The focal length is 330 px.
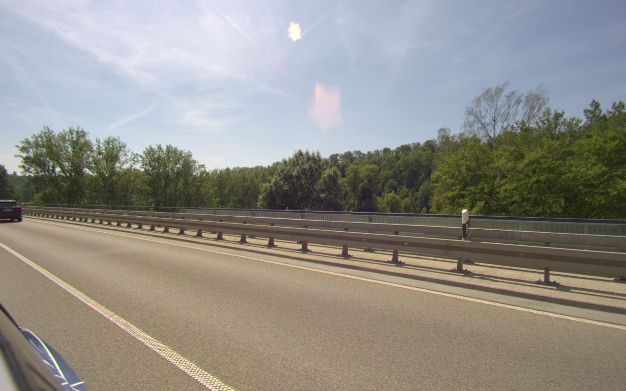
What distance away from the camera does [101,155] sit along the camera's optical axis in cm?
7794

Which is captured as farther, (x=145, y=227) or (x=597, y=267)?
(x=145, y=227)

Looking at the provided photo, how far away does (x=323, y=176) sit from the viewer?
112ft

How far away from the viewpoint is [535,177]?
19.1 meters

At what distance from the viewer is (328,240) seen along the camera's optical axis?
7.84 m

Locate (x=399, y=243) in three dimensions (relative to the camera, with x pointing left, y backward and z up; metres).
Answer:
(-1.87, -6.70, -0.98)

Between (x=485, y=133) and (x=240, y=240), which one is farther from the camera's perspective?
(x=485, y=133)

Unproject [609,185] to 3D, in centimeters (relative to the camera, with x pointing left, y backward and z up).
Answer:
(-1578, -1702, 46)

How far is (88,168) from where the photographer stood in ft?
212

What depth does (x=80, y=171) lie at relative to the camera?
65.7 meters

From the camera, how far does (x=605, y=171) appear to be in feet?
55.1

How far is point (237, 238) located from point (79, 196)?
225ft

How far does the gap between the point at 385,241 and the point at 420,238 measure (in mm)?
781

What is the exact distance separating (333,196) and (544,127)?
60.0 feet

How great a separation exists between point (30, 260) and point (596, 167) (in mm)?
24962

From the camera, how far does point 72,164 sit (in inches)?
2821

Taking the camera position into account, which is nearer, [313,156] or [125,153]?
[313,156]

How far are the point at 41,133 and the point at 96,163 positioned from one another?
12180mm

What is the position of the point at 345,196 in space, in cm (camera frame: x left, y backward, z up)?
(-423, -3691, -25)

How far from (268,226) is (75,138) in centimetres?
7836

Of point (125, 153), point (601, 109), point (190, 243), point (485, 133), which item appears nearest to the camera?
point (190, 243)

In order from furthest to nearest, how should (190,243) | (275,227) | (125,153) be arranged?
(125,153)
(190,243)
(275,227)

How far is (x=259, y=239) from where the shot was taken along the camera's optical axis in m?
11.5
